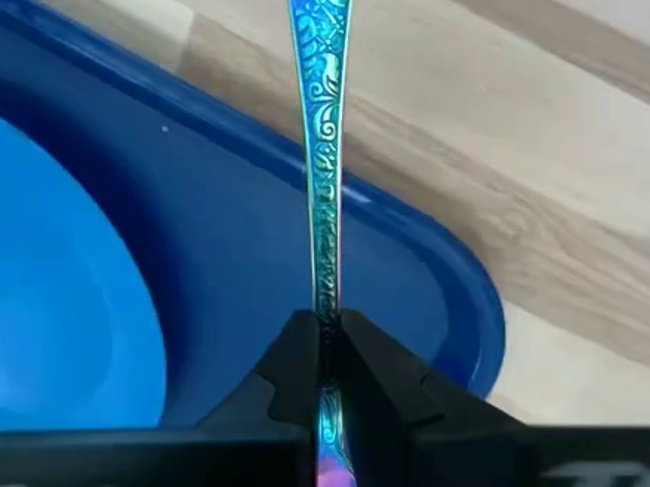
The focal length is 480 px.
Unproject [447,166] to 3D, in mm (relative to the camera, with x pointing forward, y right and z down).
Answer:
(195, 48, -30)

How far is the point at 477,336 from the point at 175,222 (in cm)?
14.4

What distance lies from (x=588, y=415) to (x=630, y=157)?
0.399ft

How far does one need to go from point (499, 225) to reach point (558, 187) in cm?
2.5

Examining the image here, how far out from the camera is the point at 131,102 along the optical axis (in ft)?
0.661

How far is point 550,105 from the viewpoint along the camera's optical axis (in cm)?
18.0

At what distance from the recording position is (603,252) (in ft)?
0.655

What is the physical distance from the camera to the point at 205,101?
169mm

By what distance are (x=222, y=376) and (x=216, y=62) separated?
0.526ft

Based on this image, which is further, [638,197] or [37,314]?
[37,314]

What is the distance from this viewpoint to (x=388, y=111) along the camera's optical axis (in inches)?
7.45

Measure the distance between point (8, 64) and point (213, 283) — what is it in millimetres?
136

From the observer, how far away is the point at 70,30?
0.166 meters

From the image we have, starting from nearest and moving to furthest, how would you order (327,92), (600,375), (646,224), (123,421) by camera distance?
(327,92), (646,224), (600,375), (123,421)

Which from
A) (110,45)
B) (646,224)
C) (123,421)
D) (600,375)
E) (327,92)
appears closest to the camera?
(327,92)

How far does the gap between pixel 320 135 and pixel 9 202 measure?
19.9 cm

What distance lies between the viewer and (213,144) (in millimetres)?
204

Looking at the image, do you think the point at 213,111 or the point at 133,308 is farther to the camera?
the point at 133,308

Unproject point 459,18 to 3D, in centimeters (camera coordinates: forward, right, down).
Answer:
(17.3, 4.7, -7.9)

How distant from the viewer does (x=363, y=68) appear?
18.4 centimetres

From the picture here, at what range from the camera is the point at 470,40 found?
6.90 inches

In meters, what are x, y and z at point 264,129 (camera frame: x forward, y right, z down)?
(0.174, -0.022, -0.042)

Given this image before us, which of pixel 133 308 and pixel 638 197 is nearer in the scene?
pixel 638 197
